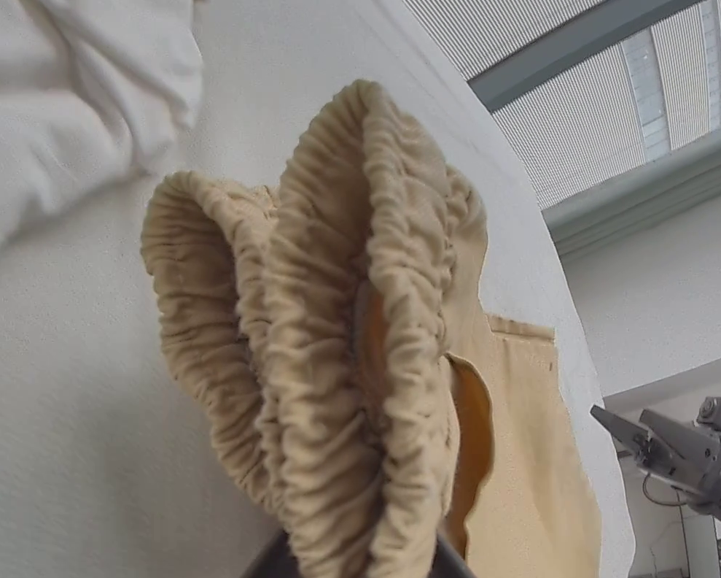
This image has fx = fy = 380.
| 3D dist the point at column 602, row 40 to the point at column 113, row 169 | 59.5 inches. |
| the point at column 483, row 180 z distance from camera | 21.2 inches. |
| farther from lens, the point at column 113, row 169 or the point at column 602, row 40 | The point at column 602, row 40. |
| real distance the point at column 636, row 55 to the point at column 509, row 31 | 19.4 inches. |
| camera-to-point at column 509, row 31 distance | 44.3 inches. |
